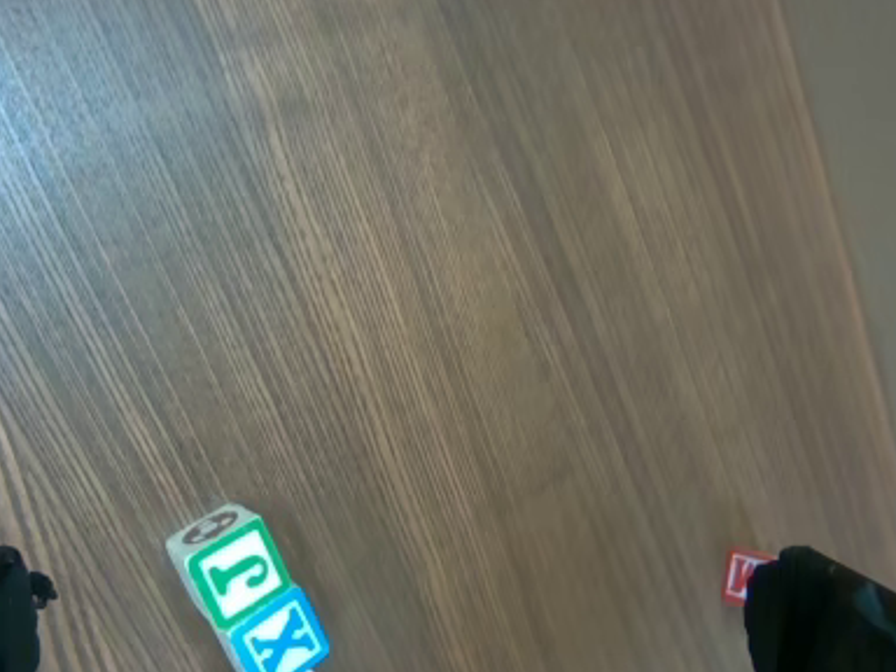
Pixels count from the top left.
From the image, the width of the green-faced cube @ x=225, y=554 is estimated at three centimetres.
